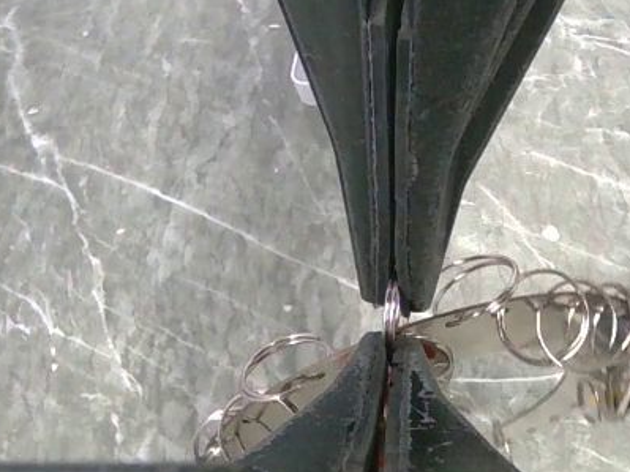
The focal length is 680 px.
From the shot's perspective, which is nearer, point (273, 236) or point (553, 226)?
point (553, 226)

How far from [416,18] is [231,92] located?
418 mm

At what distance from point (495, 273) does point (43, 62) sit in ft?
1.276

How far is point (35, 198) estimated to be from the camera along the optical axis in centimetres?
49.9

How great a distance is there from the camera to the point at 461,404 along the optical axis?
354 mm

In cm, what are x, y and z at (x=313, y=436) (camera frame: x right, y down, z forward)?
(0.0, 2.6, 8.9)

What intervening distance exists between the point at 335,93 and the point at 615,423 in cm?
28.8

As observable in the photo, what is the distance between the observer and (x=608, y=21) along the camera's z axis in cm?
44.9

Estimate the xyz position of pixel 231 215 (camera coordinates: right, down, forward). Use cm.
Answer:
(-5.1, -1.3, 45.1)

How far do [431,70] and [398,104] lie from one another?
0.010 m

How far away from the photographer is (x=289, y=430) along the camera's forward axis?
9.3cm

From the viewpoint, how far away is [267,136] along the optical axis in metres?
0.474

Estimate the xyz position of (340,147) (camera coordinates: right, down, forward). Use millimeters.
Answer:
(5, -15, 118)

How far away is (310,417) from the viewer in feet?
0.315

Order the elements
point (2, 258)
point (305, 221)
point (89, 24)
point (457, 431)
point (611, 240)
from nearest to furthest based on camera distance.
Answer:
point (457, 431), point (611, 240), point (305, 221), point (2, 258), point (89, 24)

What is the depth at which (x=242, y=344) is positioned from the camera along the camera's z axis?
405mm

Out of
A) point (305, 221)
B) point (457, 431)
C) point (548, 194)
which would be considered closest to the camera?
point (457, 431)

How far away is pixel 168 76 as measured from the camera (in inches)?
20.69

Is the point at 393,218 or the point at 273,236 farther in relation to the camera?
the point at 273,236

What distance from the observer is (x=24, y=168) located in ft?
1.692

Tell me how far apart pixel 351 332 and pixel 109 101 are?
0.864 feet

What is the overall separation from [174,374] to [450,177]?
1.035 ft
